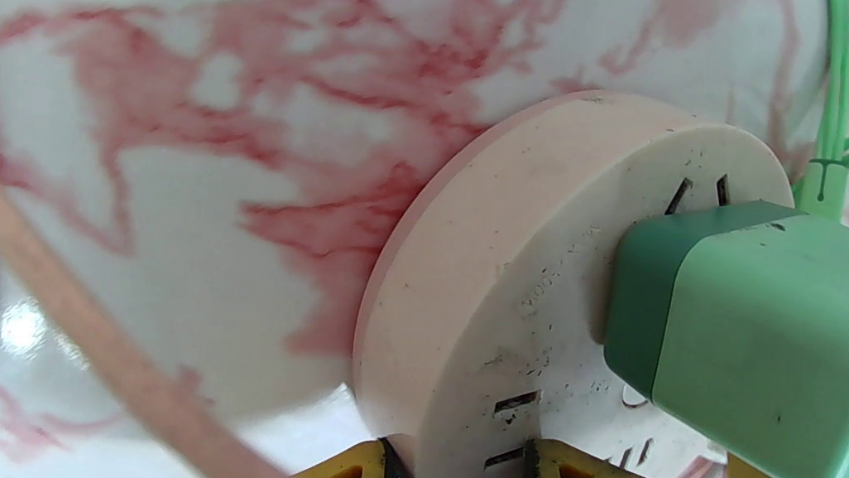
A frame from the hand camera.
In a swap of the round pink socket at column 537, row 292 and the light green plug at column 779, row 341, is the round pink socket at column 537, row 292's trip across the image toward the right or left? Right.
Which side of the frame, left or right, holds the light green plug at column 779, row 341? Right.
